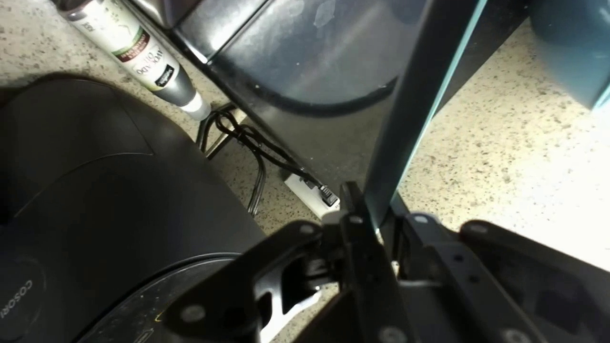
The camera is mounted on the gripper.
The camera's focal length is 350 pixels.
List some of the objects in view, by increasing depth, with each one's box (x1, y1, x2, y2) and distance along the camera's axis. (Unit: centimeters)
black glossy appliance: [131, 0, 530, 192]; 24.7 cm
black air fryer: [0, 80, 264, 343]; 27.9 cm
blue container: [530, 0, 610, 110]; 30.4 cm
white power strip: [285, 174, 340, 219]; 51.8 cm
black power cord: [196, 106, 325, 216]; 56.2 cm

